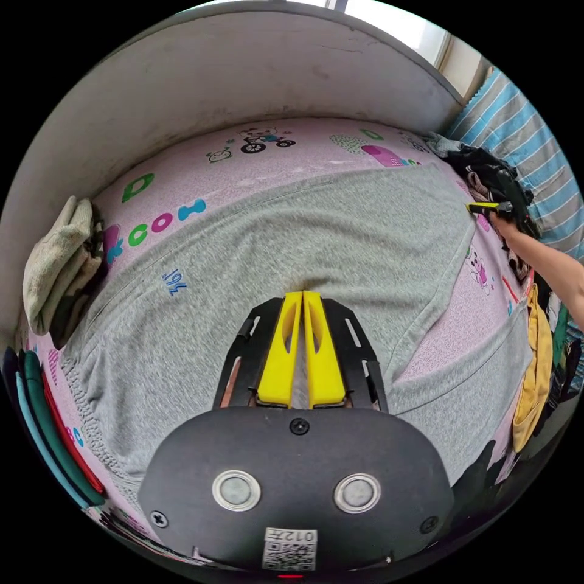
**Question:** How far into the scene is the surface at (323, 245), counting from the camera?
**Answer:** Its depth is about 21.2 cm.

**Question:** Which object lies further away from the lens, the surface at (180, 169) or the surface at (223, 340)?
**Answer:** The surface at (180, 169) is deeper.

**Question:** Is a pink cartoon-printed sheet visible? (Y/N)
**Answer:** Y

